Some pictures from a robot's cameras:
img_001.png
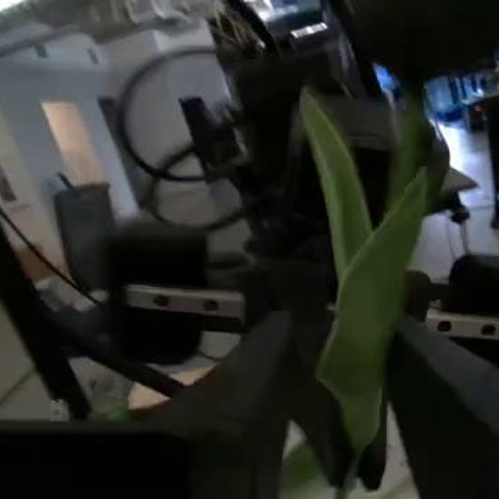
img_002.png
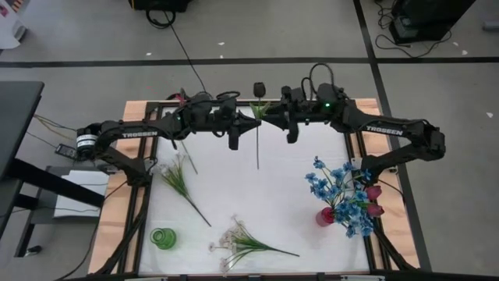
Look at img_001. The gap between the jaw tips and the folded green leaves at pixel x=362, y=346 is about 1.0 cm.
